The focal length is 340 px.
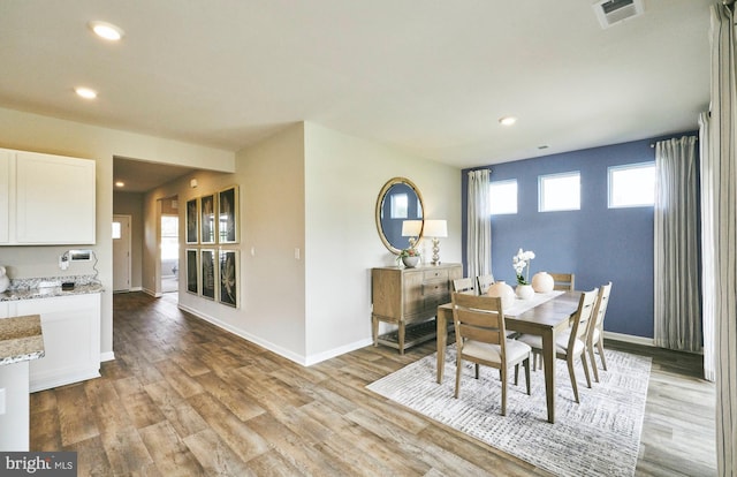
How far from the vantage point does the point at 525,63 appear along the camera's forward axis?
2.42 meters

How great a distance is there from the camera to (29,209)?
10.1 ft

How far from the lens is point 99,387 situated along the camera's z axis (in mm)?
3020

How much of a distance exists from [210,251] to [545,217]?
5216 mm

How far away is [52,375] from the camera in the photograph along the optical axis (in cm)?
300

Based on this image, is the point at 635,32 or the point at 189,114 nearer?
the point at 635,32

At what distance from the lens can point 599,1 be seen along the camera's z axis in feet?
5.89

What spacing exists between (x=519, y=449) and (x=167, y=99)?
3.82m

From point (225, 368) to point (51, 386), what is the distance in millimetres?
1429

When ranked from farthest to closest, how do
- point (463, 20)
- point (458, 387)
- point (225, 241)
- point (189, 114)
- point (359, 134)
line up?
point (225, 241)
point (359, 134)
point (189, 114)
point (458, 387)
point (463, 20)

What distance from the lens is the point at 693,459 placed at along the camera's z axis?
204 cm

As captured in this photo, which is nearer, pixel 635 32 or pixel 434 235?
pixel 635 32

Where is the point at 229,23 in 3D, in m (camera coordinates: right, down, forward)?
(-0.80, -1.24, 1.95)

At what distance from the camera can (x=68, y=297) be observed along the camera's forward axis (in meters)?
3.10

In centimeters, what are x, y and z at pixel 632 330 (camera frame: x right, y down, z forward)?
(340, 118, 432)

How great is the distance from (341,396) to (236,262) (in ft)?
8.56

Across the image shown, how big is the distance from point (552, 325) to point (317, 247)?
2.33 m

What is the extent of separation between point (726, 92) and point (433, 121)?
233 centimetres

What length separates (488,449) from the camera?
83.4 inches

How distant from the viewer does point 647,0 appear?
5.88ft

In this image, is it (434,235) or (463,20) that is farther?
(434,235)

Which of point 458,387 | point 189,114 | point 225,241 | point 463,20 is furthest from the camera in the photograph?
point 225,241

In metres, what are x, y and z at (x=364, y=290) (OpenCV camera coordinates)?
(-0.05, 0.65, 4.20)
